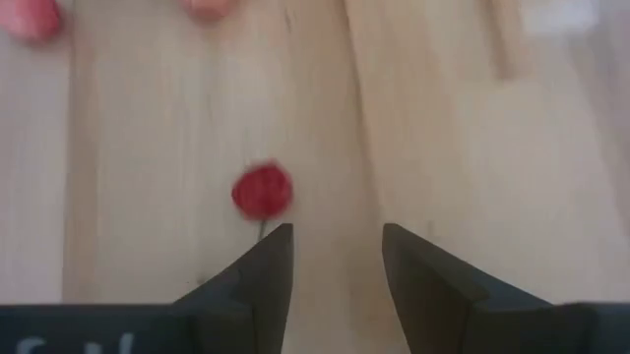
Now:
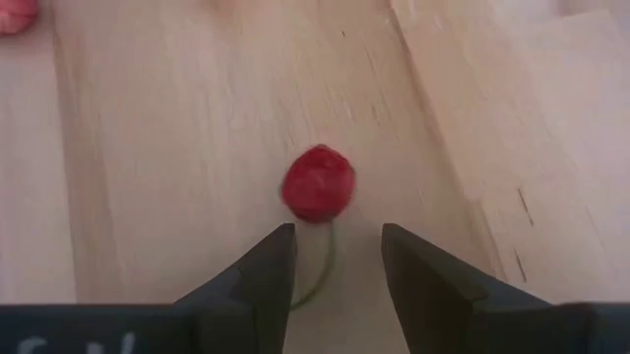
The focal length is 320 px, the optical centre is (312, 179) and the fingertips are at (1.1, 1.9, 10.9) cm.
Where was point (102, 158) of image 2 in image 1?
[99, 158]
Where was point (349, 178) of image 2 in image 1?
[288, 188]
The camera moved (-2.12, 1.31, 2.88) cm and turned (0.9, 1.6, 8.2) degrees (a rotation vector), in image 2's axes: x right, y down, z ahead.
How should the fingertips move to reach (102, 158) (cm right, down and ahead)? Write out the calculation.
Same point in image 1: (99, 158)
Lens distortion: small
Corrected for the turn = (99, 158) rotated by (-0.9, -1.6, -8.2) degrees = (85, 194)
Disparity in y = 194 - 158 = 36 px
Pixels from centre = 194 - 179 = 15 px
Depth = (focal length * move down - pixels from centre * move ahead) / disparity = (320 * 1.31 - 15 * 2.88) / 36 = (419.2 - 43.2) / 36 = 376 / 36 = 10.4 cm
Right of the camera = (x - centre x) * depth / focal length = (102 - 312) * 10.4 / 320 = -6.8 cm
Down from the camera = (y - centre y) * depth / focal length = (158 - 179) * 10.4 / 320 = -0.7 cm
Offset = (right, down, depth) - fingertips = (-6.8, -0.7, 10.4) - (1.1, 1.9, 10.9) = (-7.9, -2.6, -0.5) cm
Between the fingers? no
